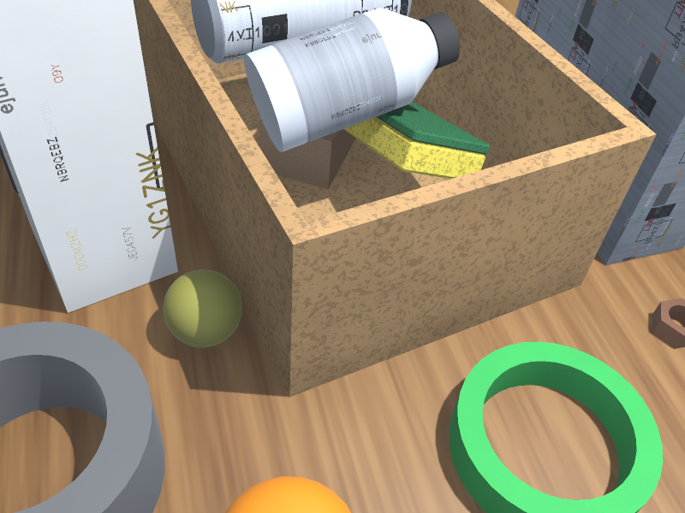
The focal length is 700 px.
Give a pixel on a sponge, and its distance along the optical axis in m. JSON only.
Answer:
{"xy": [422, 143], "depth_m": 0.393}

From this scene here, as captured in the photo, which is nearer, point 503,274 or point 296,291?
point 296,291

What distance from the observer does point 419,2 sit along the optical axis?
49.6 cm

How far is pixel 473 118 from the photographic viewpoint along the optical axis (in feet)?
1.564

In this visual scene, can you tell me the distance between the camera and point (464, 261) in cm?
35.5

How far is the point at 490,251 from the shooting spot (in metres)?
0.360

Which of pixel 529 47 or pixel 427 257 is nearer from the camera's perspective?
pixel 427 257

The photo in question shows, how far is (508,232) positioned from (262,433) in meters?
0.163

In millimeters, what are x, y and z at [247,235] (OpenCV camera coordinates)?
(-49, -11, 355)

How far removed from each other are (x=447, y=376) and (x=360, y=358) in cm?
5.1

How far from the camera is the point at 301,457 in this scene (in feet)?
1.150

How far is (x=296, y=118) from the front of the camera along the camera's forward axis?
37.2 cm

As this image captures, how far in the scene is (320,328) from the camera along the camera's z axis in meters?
0.339

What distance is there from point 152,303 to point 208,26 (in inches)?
6.60

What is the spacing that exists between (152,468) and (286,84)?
7.92 inches

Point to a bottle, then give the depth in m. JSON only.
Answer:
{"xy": [346, 73], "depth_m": 0.372}

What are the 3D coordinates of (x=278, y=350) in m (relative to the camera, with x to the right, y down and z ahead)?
(-0.033, 0.049, 0.365)

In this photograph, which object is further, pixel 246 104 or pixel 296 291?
pixel 246 104

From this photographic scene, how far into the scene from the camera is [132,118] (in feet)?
1.097

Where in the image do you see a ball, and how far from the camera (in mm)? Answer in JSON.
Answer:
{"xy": [202, 308], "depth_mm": 362}
